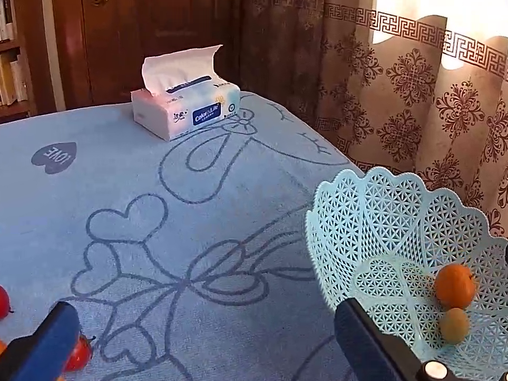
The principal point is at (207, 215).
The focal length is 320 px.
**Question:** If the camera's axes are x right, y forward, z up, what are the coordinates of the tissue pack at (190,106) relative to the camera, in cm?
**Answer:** (-2.0, 39.5, 13.2)

